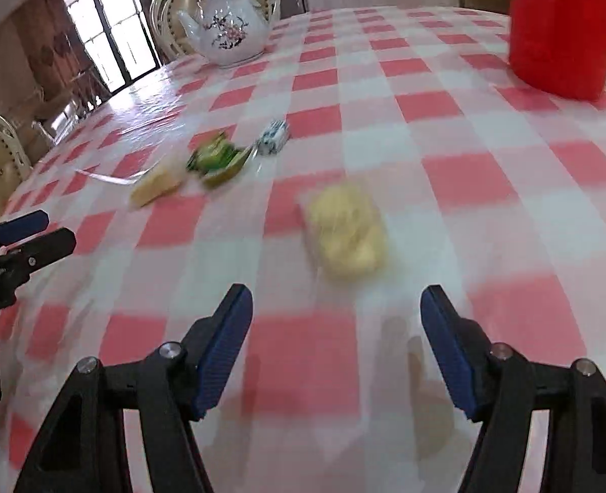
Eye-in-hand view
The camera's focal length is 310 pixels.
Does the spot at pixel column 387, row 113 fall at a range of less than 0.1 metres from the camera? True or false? false
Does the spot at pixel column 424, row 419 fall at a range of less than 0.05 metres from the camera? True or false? false
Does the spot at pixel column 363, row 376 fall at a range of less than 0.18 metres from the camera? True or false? true
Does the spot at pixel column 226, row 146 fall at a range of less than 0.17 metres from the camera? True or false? false
